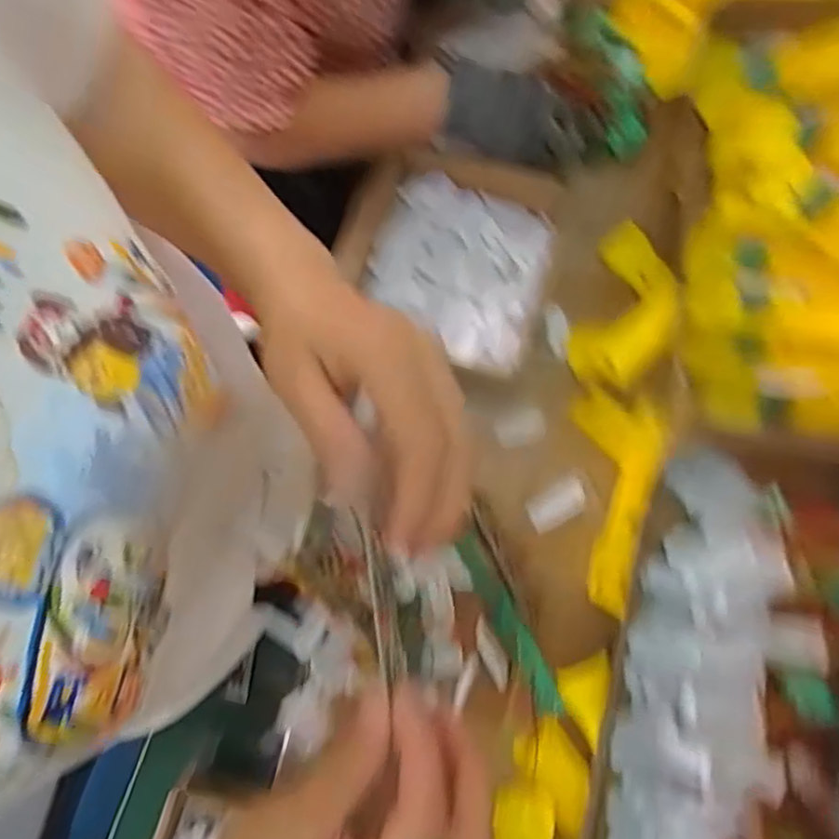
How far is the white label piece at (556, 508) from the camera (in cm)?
64.3
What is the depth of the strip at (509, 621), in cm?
61.4
